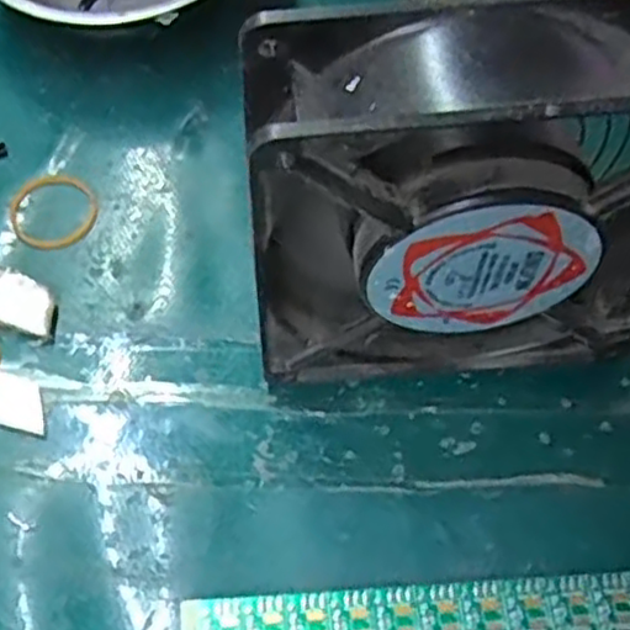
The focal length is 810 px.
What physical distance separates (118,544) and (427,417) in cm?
10.2

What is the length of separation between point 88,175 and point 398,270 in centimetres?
15.0

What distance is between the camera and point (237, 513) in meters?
0.24

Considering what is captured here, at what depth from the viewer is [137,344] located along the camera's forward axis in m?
0.27

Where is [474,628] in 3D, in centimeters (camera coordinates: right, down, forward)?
(4.3, 8.5, 23.0)

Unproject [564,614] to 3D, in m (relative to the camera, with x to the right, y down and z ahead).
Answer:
(0.068, 0.082, 0.233)

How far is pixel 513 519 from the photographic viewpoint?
24.8 cm

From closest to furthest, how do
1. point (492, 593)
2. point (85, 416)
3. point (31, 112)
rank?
point (492, 593) < point (85, 416) < point (31, 112)

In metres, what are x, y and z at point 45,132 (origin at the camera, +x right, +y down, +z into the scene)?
(-0.109, -0.074, 0.318)

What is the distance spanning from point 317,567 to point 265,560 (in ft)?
0.05

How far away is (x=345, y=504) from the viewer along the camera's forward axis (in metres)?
0.25

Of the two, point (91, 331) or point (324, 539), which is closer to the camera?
point (324, 539)

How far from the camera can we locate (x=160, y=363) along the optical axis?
270mm

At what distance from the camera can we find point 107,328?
0.28m

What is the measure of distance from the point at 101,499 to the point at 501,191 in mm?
147

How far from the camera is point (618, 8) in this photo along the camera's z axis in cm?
18.9

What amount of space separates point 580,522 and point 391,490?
55mm

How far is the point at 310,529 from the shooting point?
0.24m

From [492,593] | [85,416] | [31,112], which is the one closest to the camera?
[492,593]

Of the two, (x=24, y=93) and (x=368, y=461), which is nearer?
(x=368, y=461)

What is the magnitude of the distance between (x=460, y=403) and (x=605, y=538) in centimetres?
5.6

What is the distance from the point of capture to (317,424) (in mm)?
261

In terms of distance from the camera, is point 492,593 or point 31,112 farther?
point 31,112
